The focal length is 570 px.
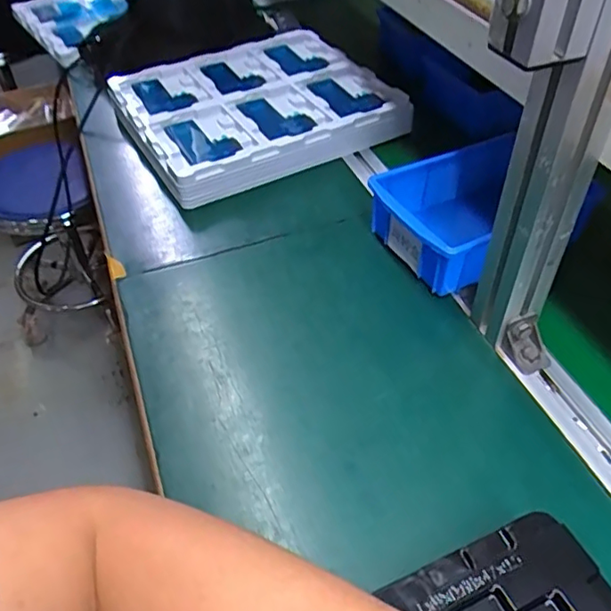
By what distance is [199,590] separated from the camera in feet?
0.898

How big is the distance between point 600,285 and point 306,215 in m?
0.322

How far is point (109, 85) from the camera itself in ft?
2.579

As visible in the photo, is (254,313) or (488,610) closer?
(488,610)

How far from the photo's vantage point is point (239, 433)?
45.1 centimetres

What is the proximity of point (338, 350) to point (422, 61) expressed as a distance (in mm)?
438

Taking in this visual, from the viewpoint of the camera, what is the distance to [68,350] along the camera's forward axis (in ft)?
4.861

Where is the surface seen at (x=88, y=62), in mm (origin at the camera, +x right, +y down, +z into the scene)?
(-328, -367, 868)

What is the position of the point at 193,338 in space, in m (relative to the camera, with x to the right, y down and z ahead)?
(-0.101, 0.029, 0.517)

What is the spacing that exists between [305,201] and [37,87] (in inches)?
50.38

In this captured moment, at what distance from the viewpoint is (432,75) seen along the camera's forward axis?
28.74 inches

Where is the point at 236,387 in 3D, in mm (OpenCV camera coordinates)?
(-58, 69, 480)

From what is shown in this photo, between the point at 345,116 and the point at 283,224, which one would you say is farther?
the point at 345,116

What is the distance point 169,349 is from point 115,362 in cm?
100.6

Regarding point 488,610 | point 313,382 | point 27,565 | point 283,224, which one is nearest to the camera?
point 27,565

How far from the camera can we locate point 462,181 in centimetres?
61.7

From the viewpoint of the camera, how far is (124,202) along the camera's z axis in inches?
26.15

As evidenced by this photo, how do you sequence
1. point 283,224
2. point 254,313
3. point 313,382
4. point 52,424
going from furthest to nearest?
point 52,424, point 283,224, point 254,313, point 313,382

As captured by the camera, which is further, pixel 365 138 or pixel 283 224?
pixel 365 138

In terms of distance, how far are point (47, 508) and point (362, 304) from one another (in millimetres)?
322

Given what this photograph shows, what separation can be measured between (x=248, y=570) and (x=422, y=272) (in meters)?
0.337

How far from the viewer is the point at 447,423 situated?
1.488ft

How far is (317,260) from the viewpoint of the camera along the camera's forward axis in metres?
0.586
